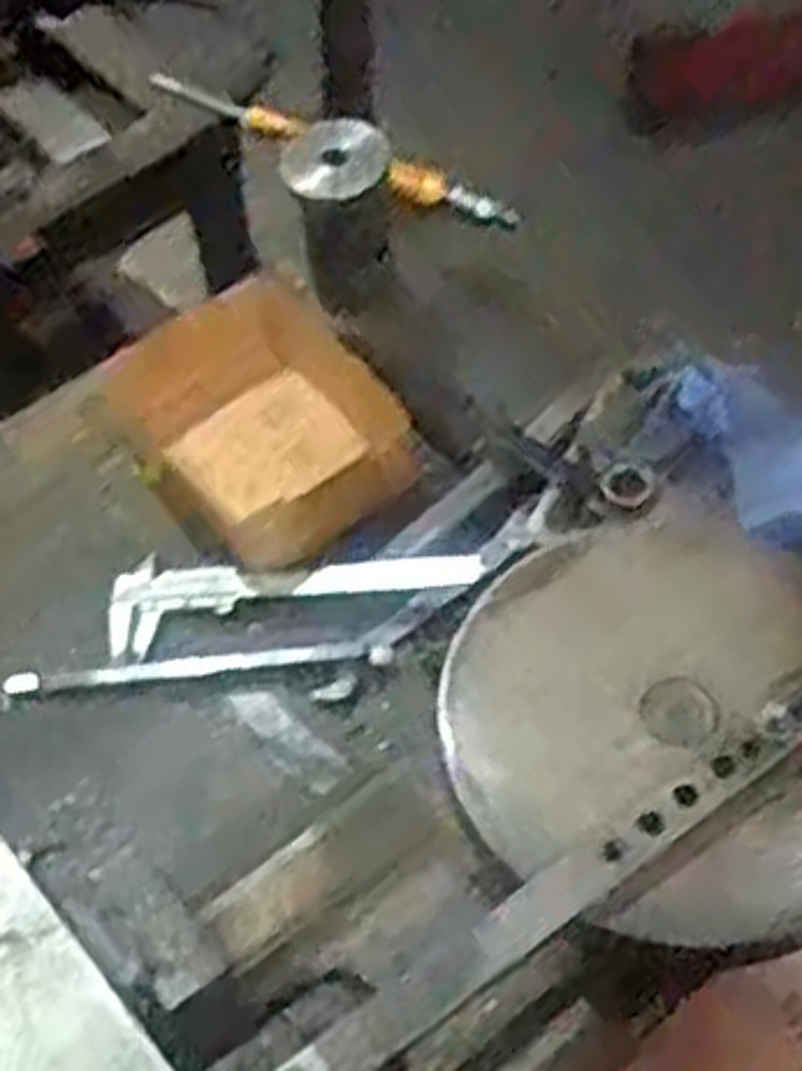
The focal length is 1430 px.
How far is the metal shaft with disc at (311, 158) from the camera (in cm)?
87.8
